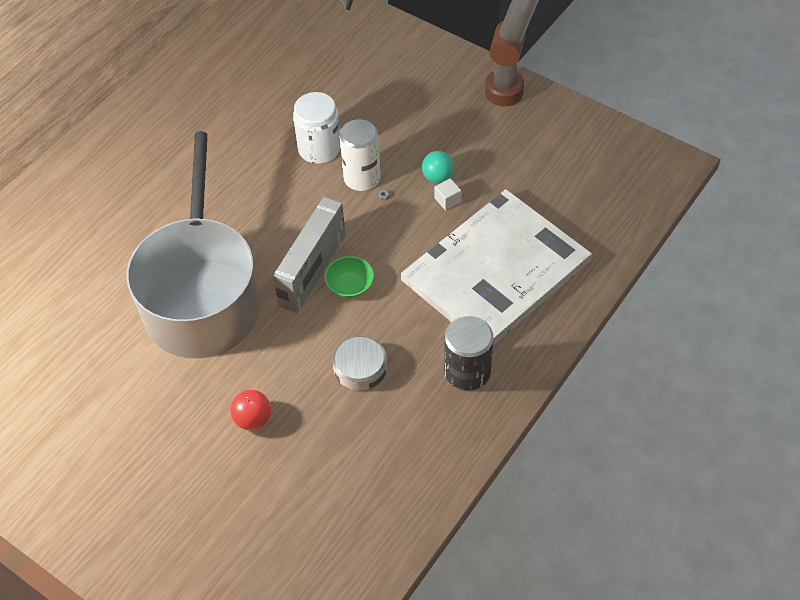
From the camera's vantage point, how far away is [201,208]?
1.910 meters

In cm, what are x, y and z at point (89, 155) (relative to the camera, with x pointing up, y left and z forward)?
(26.5, 56.9, 213.4)

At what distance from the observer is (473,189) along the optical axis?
6.780ft

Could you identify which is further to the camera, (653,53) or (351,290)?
(653,53)

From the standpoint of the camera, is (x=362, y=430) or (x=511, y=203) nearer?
(x=362, y=430)

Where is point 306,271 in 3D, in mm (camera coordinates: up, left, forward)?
(46, 152, 1896)

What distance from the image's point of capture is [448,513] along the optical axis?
1.720m

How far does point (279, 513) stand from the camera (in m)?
1.727

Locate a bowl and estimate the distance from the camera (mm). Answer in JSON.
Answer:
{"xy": [349, 276], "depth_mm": 1961}

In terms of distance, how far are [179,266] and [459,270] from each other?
1.559ft

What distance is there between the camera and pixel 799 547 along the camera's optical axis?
2.635m

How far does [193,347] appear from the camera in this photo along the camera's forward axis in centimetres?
185.2

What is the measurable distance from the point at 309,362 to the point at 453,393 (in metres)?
0.238

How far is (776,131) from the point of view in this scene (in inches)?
131.49

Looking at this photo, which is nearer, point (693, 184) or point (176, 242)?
point (176, 242)

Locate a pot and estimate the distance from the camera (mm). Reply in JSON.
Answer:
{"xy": [195, 279], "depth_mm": 1966}

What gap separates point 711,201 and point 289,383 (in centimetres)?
174.7

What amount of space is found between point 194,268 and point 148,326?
165mm

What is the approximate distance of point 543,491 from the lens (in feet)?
8.950
